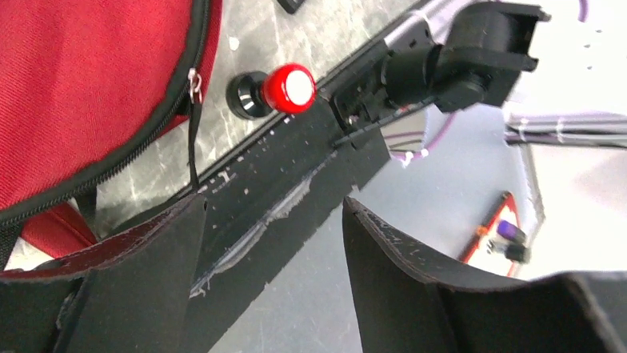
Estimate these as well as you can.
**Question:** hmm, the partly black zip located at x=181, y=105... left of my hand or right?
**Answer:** left

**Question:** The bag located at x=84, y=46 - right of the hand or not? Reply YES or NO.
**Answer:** NO

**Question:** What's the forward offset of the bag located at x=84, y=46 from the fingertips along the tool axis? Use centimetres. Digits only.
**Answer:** 7.1

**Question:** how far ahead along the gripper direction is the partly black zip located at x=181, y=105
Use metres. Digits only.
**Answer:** 0.052

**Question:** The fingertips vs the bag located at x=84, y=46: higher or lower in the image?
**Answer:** lower

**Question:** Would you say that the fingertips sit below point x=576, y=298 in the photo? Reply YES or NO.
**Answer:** NO

